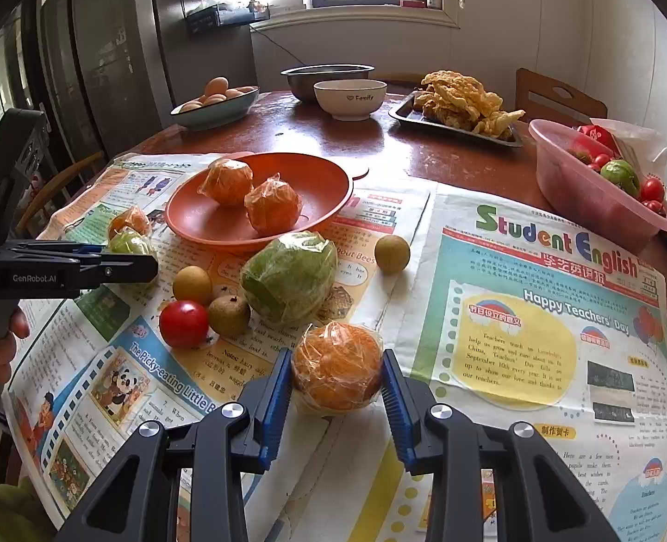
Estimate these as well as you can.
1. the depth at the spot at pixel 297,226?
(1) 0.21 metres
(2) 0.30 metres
(1)
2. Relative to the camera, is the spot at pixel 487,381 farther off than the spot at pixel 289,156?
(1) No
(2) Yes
(1)
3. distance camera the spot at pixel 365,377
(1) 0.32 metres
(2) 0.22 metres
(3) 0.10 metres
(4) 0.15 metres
(3)
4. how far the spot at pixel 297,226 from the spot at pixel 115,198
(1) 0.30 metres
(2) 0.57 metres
(1)
